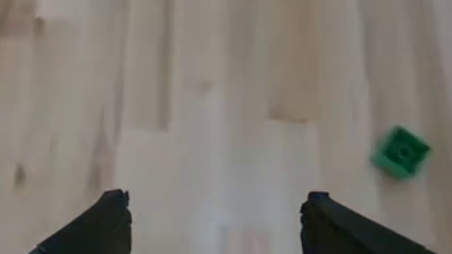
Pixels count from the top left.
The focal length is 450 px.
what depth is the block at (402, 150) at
roughly 36.9 cm
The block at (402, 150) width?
roughly 3.7 cm
